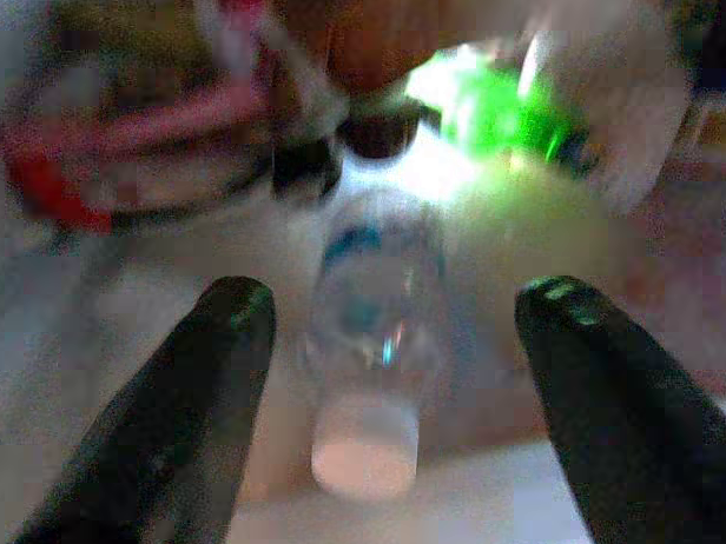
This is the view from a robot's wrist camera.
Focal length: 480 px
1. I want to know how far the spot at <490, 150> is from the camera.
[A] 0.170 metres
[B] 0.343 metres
[B]
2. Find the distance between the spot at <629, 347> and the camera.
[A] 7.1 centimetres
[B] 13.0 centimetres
[A]
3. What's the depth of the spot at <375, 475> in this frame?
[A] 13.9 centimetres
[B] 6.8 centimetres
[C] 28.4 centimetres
[A]
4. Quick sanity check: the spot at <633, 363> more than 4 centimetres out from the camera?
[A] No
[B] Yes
[B]
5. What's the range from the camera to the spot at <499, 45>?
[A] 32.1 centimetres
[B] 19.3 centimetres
[A]
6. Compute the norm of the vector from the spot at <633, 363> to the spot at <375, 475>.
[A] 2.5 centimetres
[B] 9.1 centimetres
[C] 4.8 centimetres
[B]
